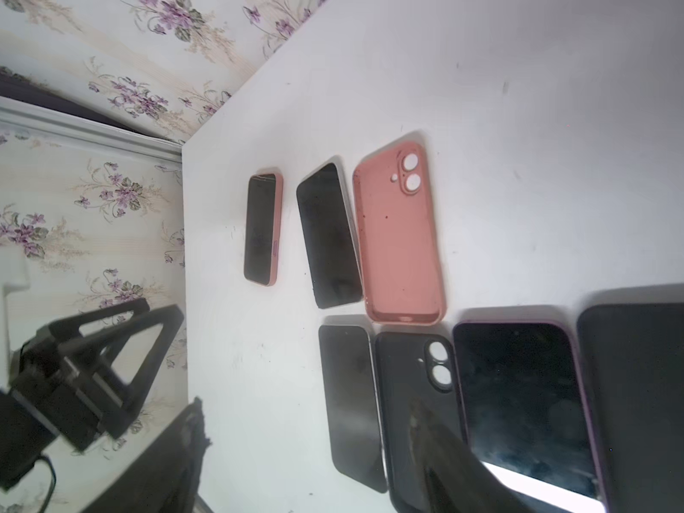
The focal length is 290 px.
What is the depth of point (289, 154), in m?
0.392
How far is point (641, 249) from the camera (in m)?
0.163
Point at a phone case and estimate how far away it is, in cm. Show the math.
Position in the image: (402, 280)
Opposite edges: (358, 240), (434, 231)
Size in the image = √((434 − 358)² + (240 − 231)²) = 77 px
Physical size ≈ 7.4 cm
Depth = focal length × physical size / size in the image = 290 × 7.4 / 77 = 27.9 cm
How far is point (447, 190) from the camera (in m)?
0.240
